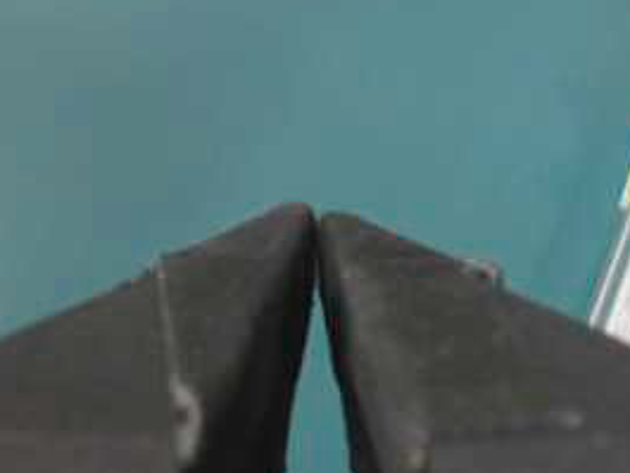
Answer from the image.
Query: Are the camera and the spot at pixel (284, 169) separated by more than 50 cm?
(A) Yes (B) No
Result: (B) No
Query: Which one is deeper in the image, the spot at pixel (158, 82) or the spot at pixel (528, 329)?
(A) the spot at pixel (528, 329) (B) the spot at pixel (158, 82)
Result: (B) the spot at pixel (158, 82)
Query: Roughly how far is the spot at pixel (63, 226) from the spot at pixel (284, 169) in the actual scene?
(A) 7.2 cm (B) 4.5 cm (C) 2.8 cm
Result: (B) 4.5 cm
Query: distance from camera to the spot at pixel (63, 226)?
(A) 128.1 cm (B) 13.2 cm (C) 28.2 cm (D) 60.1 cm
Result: (C) 28.2 cm
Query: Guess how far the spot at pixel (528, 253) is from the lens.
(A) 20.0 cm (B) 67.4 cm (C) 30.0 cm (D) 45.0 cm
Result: (C) 30.0 cm
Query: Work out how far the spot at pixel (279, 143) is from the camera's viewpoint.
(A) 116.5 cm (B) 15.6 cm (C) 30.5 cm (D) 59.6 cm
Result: (C) 30.5 cm
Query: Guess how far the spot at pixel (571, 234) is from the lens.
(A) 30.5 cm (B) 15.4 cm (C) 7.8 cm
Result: (A) 30.5 cm
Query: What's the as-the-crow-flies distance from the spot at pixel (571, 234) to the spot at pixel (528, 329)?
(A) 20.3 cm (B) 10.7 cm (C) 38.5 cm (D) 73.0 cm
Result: (A) 20.3 cm
